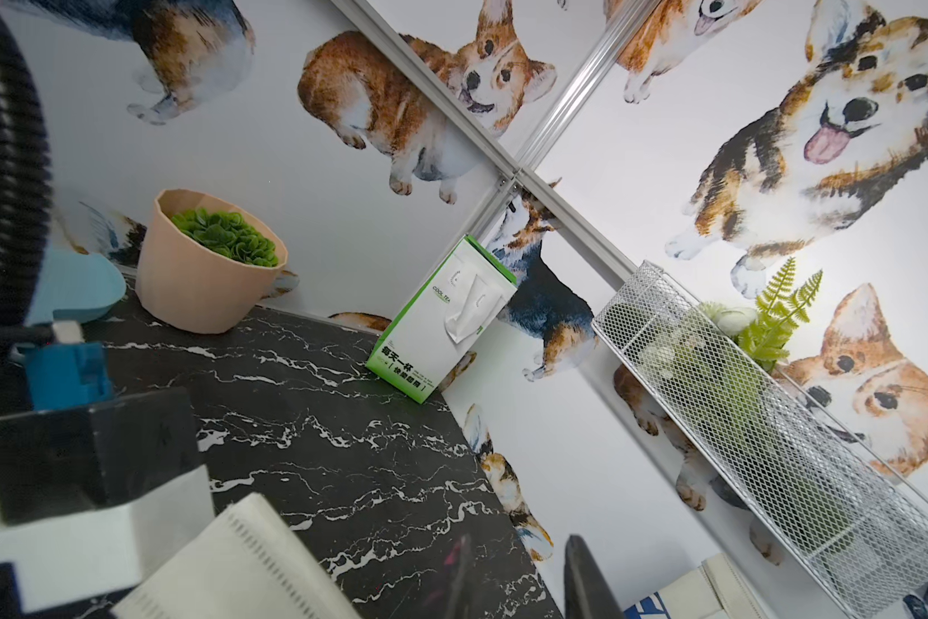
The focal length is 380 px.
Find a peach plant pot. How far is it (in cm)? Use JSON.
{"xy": [198, 290], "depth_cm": 42.8}
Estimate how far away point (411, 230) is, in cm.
73.1
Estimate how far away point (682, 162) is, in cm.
62.2
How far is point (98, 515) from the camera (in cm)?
9.2
